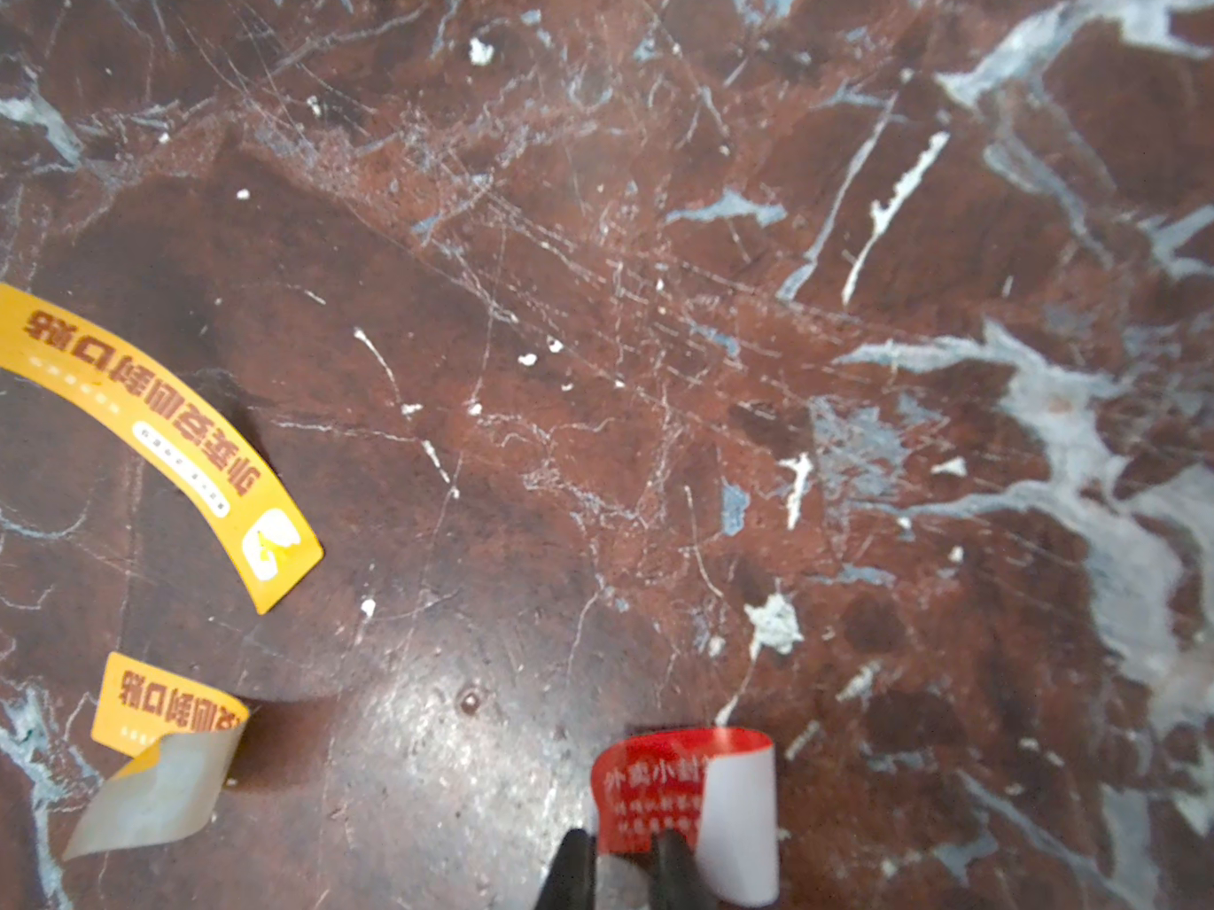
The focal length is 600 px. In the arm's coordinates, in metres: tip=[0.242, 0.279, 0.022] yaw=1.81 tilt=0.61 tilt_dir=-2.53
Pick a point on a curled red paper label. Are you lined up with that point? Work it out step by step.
Curled red paper label: pixel (652, 780)
Where the gripper would land if lowered straight down: (637, 829)
Gap right in the image ≈ 0.003 m
Gap up in the image ≈ 0.009 m
Image right, in the arm's axes = (cos(yaw), sin(yaw)) = (cos(1.81), sin(1.81)) = (-0.237, 0.972)
Image up, in the arm's axes = (-sin(yaw), cos(yaw)) = (-0.972, -0.237)
Move = gap right * image right + gap up * image up = 0.003 * (-0.237, 0.972) + 0.009 * (-0.972, -0.237) = (-0.009, 0.001) m
New position = tip + move = (0.242, 0.279) + (-0.009, 0.001) = (0.233, 0.280) m
Distance to move = sqrt((-0.009)^2 + 0.001^2) = 0.009 m
Lined up (within 0.02 m)? 0.009 < 0.02, so yes
